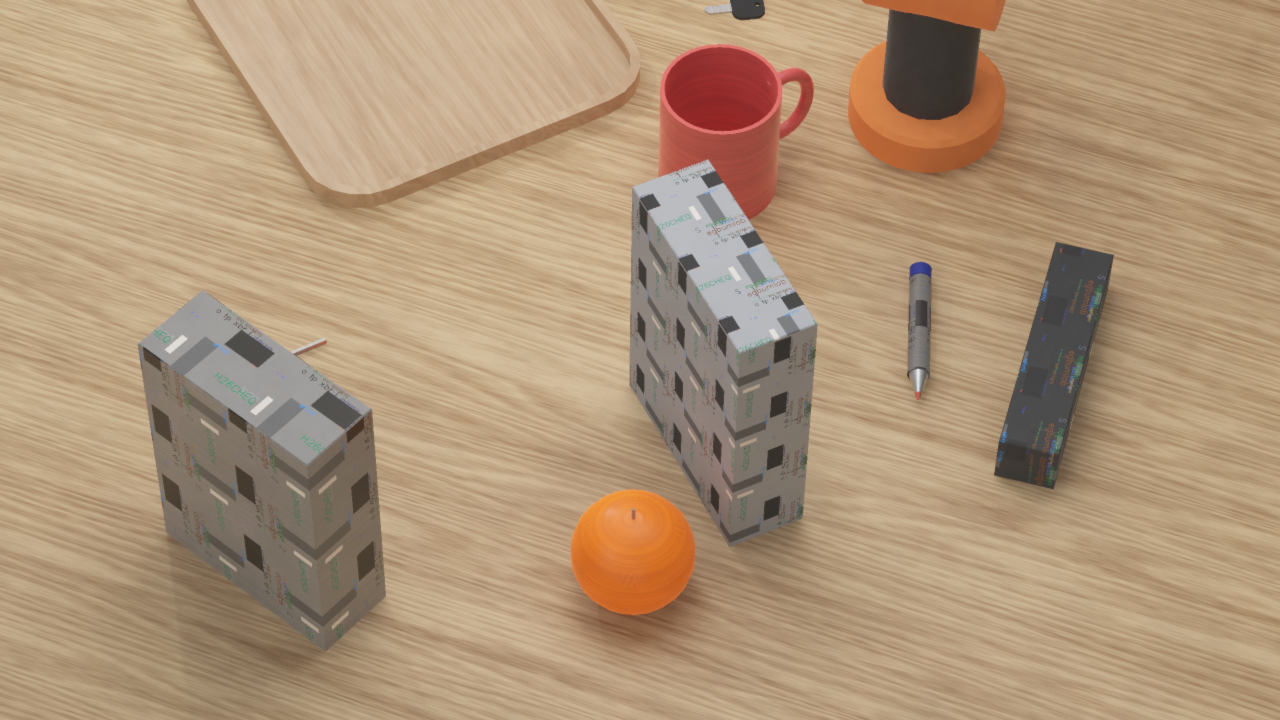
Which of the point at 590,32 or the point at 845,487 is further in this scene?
the point at 590,32

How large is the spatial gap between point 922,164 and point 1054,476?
29.7 centimetres

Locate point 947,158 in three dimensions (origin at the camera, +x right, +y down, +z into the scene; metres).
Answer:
(0.226, -0.148, 2.712)

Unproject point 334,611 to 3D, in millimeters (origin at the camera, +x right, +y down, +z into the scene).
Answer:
(-202, 166, 2435)

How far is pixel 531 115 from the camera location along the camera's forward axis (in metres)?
2.754

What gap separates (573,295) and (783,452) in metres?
0.265

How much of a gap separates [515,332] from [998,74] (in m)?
0.420

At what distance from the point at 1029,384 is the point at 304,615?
20.75 inches

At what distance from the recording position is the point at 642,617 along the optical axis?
2.478 m

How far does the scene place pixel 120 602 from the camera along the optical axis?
248.1cm

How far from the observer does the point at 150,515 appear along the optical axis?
252.6cm

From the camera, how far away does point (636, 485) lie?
254.6 cm

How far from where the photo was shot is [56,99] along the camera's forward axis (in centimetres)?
276.3

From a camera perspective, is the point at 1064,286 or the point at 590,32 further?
the point at 590,32

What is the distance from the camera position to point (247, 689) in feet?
8.001

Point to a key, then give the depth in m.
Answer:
(739, 9), 2.825 m

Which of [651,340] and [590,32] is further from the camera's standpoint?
[590,32]

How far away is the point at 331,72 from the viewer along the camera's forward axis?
9.118ft
